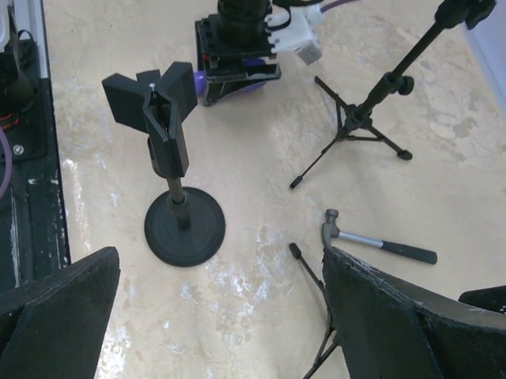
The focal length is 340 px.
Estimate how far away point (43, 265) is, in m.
0.45
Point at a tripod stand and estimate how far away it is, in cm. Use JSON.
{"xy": [402, 83], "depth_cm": 37.9}
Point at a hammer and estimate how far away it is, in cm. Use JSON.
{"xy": [424, 256], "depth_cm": 47.4}
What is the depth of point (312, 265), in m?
0.47
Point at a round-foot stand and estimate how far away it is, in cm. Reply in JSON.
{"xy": [183, 246], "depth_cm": 45.6}
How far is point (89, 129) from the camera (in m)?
0.51
